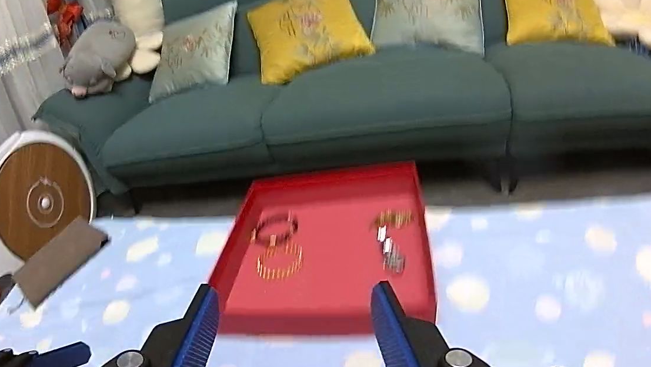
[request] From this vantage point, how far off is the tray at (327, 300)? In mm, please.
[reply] I'd say 386 mm.
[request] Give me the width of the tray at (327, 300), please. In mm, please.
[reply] That'd be about 258 mm.
